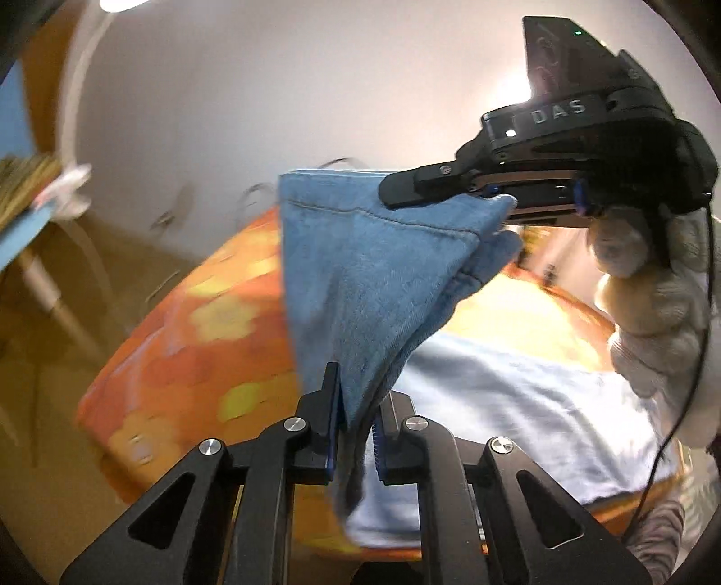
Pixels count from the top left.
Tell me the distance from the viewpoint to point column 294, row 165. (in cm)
58.1 cm
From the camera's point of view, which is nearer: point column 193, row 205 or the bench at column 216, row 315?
the bench at column 216, row 315
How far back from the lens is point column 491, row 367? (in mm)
270 mm
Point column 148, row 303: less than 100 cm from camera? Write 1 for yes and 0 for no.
1
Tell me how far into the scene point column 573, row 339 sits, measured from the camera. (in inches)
16.4 in
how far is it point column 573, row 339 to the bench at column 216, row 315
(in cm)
59.4 cm
